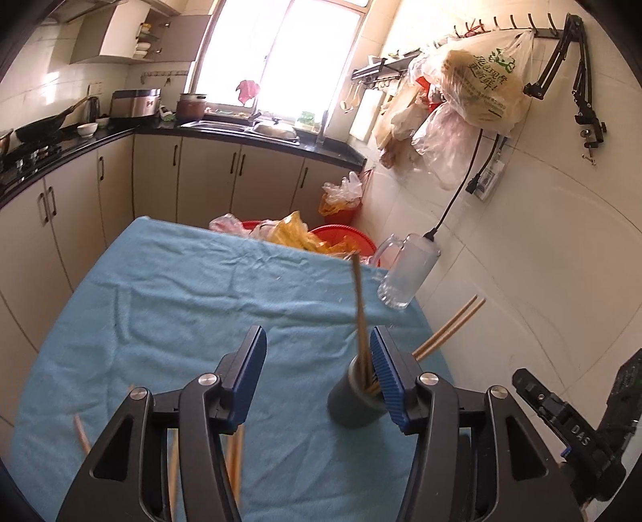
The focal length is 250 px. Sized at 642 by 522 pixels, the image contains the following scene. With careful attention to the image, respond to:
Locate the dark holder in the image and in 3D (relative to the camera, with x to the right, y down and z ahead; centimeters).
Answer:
[355,397], at (4.0, 14.2, 24.2)

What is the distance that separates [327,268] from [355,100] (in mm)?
1475

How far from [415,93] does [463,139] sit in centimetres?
36.0

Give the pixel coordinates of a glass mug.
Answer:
[405, 277]

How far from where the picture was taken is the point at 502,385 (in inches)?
14.62

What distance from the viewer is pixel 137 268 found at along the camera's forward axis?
363 mm

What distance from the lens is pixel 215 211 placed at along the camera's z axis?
142.1cm

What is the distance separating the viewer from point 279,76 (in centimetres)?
143.0

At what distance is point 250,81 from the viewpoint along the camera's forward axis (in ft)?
4.095

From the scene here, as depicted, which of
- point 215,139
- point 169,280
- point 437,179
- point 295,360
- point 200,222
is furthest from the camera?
point 200,222

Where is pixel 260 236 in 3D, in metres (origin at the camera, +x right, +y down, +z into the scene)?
(-0.213, -0.114, 0.872)

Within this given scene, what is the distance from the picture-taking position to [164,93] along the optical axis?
1.257 metres

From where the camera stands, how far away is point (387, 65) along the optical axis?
36.11 inches

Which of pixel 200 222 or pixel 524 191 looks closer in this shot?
pixel 524 191

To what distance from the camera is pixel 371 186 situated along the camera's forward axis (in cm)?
120.8

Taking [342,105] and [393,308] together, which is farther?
[342,105]

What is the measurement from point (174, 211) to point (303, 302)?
4.483 ft

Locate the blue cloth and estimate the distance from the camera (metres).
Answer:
(168,305), 0.336 metres

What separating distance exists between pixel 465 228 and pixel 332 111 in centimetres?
146.9

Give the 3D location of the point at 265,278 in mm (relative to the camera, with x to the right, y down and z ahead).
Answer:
(-103, 20, 465)
